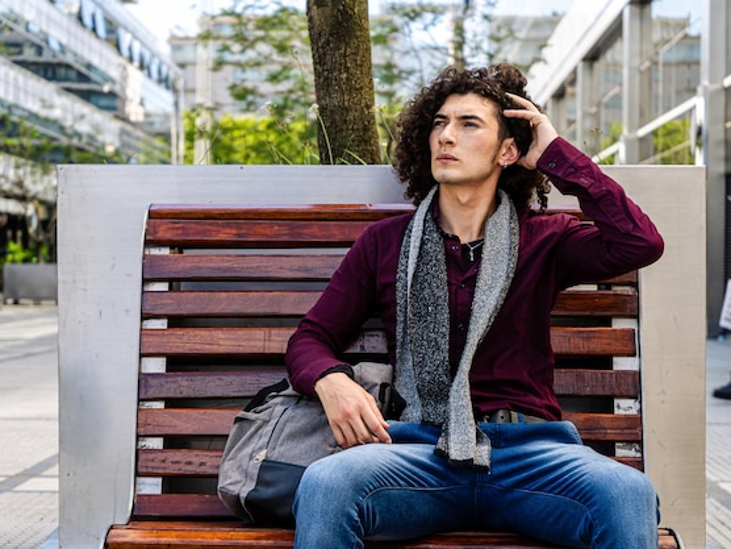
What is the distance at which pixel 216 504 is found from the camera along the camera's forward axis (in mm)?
2931

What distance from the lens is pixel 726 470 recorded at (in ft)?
18.0

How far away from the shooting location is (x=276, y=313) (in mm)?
3146

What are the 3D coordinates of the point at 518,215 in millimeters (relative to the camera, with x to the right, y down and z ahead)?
(420, -162, 3030)

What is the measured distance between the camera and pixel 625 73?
22.0 m

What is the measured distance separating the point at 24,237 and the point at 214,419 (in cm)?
5141

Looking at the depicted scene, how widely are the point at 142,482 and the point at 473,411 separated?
95 centimetres

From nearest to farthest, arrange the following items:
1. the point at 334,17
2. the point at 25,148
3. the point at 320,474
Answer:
the point at 320,474 → the point at 334,17 → the point at 25,148

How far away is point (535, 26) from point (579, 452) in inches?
1223

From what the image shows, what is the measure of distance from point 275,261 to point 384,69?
1351 centimetres

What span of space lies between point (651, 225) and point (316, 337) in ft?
2.97

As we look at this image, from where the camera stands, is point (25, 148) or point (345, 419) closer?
point (345, 419)

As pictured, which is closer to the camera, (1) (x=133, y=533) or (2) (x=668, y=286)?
(1) (x=133, y=533)

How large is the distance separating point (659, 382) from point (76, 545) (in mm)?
1771

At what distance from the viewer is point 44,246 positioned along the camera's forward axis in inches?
1472

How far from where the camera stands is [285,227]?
10.6ft

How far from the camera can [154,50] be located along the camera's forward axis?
71.7 m

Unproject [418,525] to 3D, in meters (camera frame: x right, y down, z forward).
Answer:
(0.12, 0.57, 2.52)

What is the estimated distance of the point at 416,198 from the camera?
316 centimetres

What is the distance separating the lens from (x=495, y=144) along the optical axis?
297 cm

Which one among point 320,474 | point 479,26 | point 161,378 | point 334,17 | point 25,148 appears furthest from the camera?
point 25,148

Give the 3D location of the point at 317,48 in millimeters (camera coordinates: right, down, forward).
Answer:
(-189, -891, 4346)

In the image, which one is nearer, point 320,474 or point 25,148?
point 320,474
